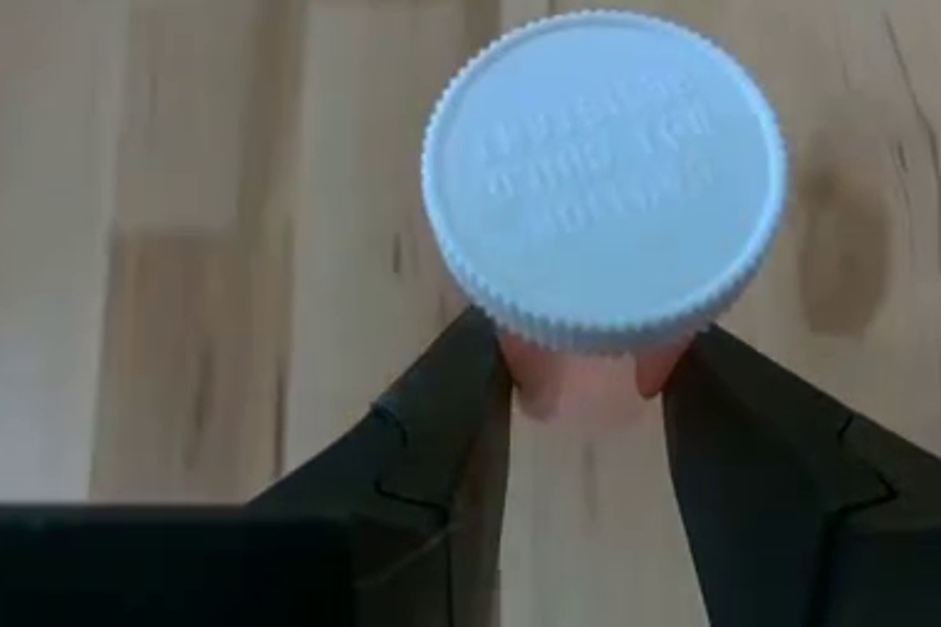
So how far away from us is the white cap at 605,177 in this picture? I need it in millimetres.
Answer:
Close to 61 mm.
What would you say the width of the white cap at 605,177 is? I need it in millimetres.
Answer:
My estimate is 27 mm.
